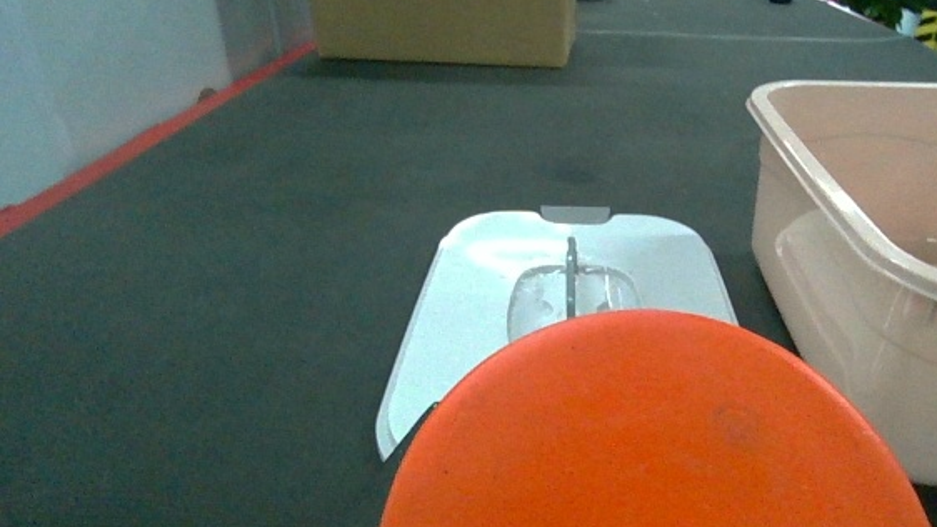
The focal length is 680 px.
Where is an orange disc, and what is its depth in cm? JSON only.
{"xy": [667, 507], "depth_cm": 6.3}
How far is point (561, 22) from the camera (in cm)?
116.1
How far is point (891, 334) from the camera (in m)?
0.318
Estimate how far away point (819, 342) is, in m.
0.406
